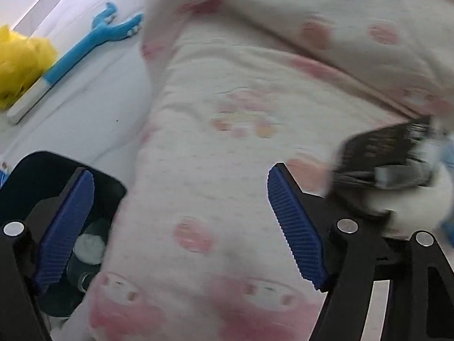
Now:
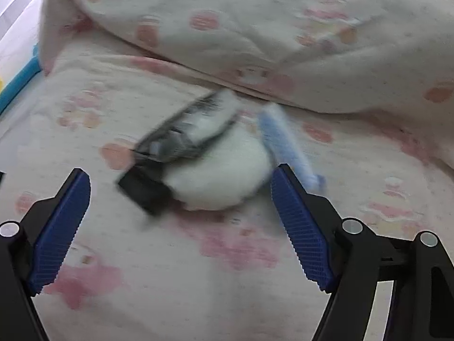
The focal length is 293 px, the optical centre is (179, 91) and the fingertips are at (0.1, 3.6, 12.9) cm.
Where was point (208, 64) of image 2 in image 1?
[379, 79]
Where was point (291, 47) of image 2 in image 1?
out of view
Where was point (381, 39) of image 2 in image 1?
out of view
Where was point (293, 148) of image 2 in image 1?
out of view
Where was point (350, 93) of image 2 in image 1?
out of view
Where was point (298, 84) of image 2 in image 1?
out of view
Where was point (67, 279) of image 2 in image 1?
[266, 326]
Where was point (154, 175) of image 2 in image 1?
[353, 200]
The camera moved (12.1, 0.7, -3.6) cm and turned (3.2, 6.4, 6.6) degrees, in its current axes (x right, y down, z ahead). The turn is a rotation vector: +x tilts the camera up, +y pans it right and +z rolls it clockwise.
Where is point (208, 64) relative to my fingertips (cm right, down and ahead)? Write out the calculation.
In image 1: (379, 79)
Lens distortion: too large to triangulate
Depth ≈ 26.4 cm
Right of the camera = (x - centre x) × depth / focal length = (208 - 179) × 26.4 / 293 = 2.6 cm
Down from the camera = (y - centre y) × depth / focal length = (64 - 91) × 26.4 / 293 = -2.4 cm
From the fingertips = (right, down, depth) - fingertips = (2.6, -2.4, 26.4) - (0.1, 3.6, 12.9) = (2.5, -6.0, 13.5) cm
Is that point where the fingertips would close? no
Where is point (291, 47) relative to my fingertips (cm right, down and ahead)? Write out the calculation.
In image 1: out of view, so can't triangulate
Depth ≈ 21.7 cm
Right of the camera ≈ 8.8 cm
Down from the camera ≈ -3.5 cm
From the fingertips = (right, down, depth) - fingertips = (8.8, -3.5, 21.7) - (0.1, 3.6, 12.9) = (8.7, -7.1, 8.8) cm
Is that point where the fingertips would close? no
